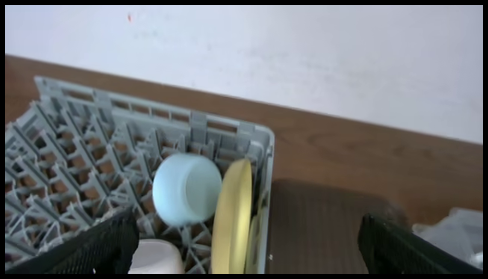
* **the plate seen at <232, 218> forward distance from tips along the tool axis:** 11.7 cm
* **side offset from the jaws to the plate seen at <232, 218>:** 1.3 cm to the left
